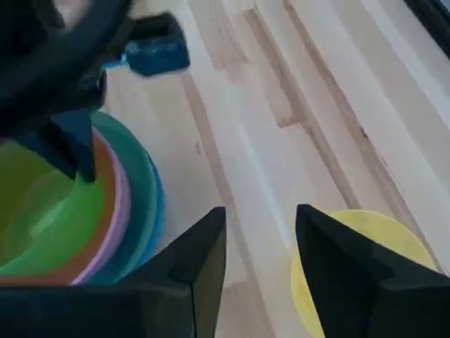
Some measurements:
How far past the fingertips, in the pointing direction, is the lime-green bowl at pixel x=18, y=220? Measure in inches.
4.7 inches

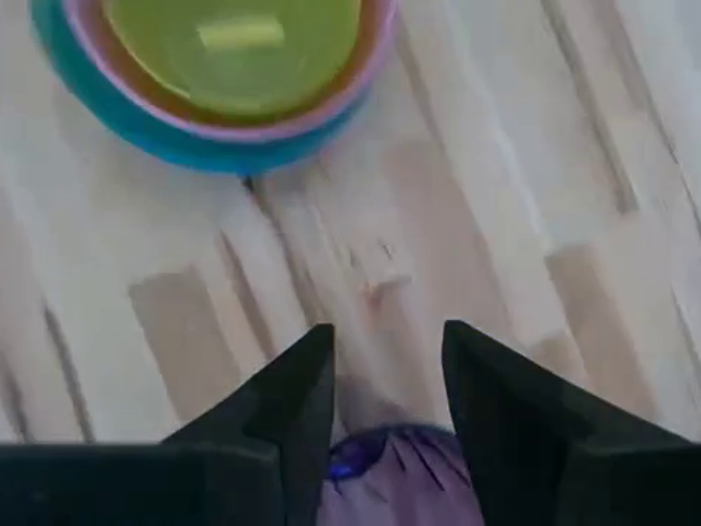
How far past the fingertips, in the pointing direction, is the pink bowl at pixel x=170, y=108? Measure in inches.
5.1 inches

